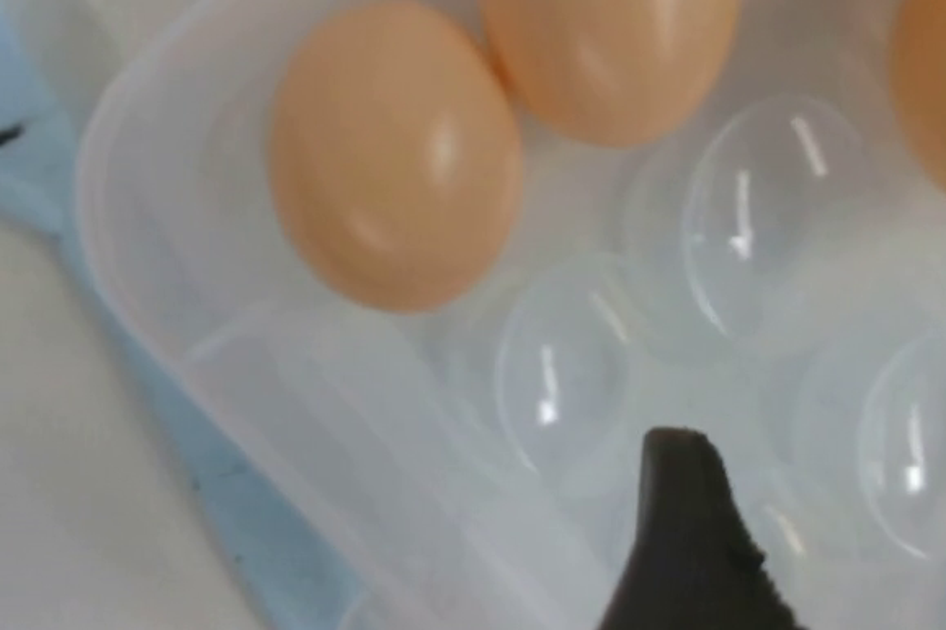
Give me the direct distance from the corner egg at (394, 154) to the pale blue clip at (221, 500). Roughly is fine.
about 10 centimeters
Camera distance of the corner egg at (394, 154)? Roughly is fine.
about 15 centimeters
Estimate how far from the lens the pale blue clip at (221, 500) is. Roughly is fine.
about 21 centimeters
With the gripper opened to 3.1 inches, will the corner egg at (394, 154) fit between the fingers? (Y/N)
Y
